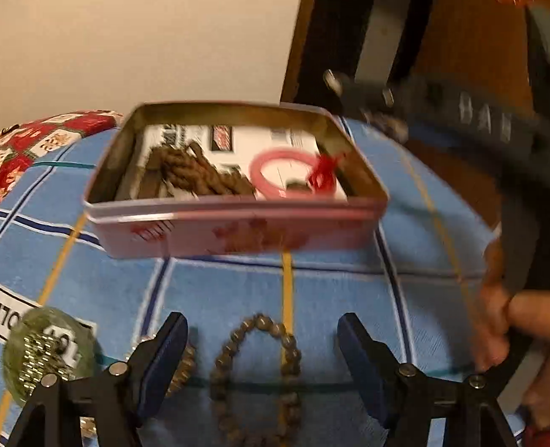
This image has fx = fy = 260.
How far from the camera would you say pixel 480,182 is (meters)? 0.852 meters
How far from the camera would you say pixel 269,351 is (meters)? 0.128 meters
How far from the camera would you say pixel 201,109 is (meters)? 0.237 meters
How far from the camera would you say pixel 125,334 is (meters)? 0.117 meters
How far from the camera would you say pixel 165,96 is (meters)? 1.117 meters
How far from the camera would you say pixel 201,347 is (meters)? 0.122 meters
